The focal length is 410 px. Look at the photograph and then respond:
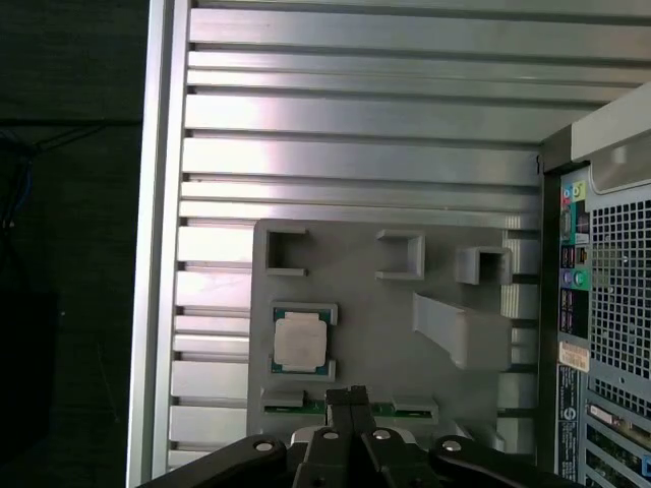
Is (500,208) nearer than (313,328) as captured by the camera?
No

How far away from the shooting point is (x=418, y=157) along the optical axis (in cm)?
36.2

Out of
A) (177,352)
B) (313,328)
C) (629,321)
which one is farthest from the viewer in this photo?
(177,352)

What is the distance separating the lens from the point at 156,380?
0.361m

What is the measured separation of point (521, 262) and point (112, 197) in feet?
3.915

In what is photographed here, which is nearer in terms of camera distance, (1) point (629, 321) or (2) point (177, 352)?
(1) point (629, 321)

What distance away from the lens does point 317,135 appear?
14.38 inches

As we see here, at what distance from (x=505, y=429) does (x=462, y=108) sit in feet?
0.952

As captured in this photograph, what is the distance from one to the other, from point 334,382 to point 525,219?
22.4cm

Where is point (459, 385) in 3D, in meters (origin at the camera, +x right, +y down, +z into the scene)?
(0.119, 0.120, 0.351)

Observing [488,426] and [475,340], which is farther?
[488,426]

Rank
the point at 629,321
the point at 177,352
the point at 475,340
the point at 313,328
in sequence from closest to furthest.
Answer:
the point at 475,340
the point at 629,321
the point at 313,328
the point at 177,352

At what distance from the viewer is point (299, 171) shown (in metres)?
0.362

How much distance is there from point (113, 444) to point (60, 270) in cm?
54.5

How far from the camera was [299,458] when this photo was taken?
107 millimetres

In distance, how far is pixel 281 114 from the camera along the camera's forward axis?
36.4cm

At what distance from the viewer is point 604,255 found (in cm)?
28.6

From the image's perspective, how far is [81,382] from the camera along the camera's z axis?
119.4cm

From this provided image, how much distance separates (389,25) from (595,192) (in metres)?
0.226

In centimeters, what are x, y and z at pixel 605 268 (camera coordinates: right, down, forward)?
(20.1, 1.5, 28.4)

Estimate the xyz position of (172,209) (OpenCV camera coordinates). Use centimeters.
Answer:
(-13.6, -3.4, 36.2)

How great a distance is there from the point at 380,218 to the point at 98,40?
129.4 cm

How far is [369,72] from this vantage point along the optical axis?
36.5 centimetres
